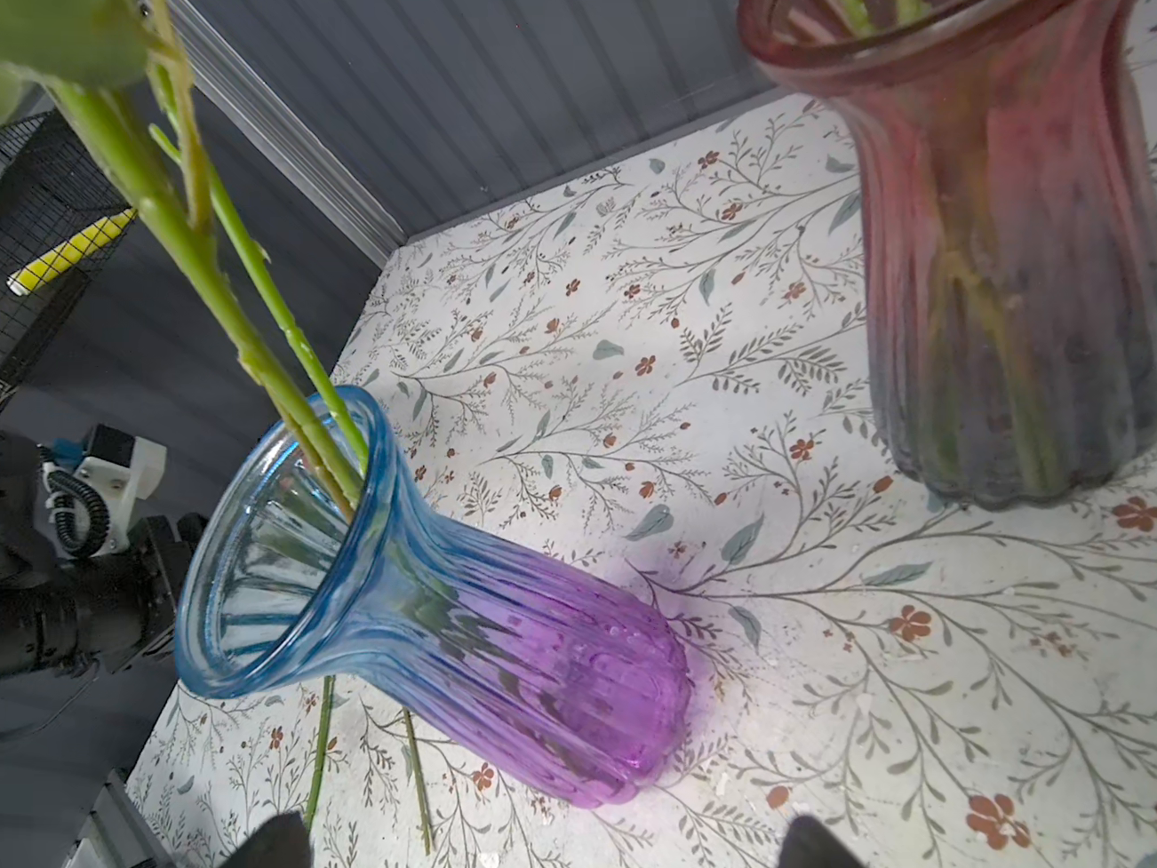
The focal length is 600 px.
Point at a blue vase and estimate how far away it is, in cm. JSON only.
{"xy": [493, 638], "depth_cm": 22.0}
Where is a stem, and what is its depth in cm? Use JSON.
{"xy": [327, 701], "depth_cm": 48.9}
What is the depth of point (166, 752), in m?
0.624
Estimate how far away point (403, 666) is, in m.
0.202
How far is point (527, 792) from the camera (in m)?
0.348
